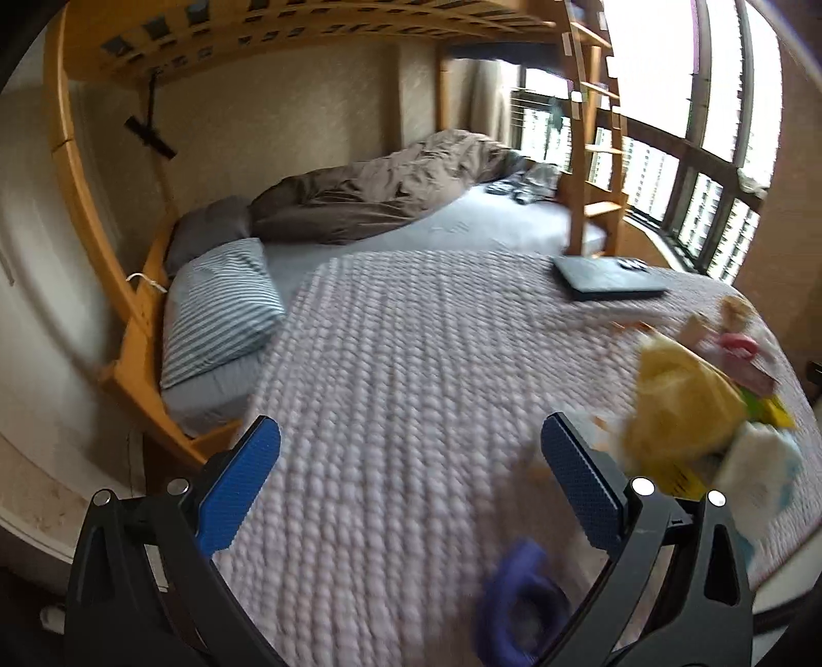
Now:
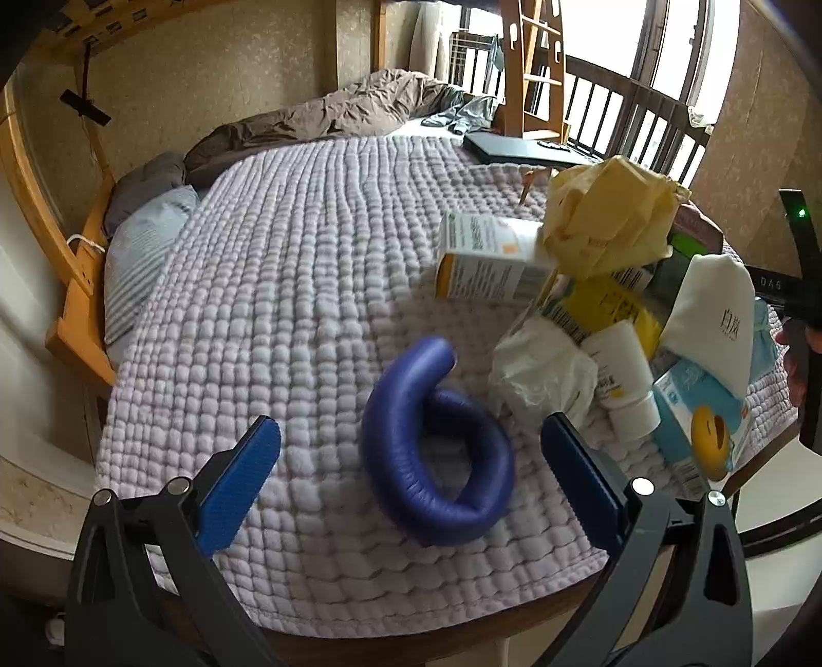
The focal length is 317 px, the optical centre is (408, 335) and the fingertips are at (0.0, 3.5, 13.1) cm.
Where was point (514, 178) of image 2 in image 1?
[600, 321]
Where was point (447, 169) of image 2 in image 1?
[537, 309]
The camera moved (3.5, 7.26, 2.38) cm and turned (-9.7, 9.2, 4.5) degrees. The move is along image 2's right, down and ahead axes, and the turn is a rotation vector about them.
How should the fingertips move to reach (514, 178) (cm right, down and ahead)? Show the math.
In image 1: (600, 321)
Lens distortion: too large to triangulate
Depth by eye ≈ 25.5 cm
Right of the camera ≈ 9.7 cm
Down from the camera ≈ -14.5 cm
Offset = (right, down, depth) - fingertips = (9.7, -14.5, 25.5) - (0.0, 3.5, 13.1) = (9.7, -18.0, 12.4) cm
Between the fingers? no
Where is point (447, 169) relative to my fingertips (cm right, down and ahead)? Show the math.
In image 1: (537, 309)
Lens distortion: too large to triangulate
Depth by eye ≈ 26.6 cm
Right of the camera ≈ 3.6 cm
Down from the camera ≈ -15.6 cm
Offset = (right, down, depth) - fingertips = (3.6, -15.6, 26.6) - (0.0, 3.5, 13.1) = (3.6, -19.1, 13.5) cm
Between the fingers? no
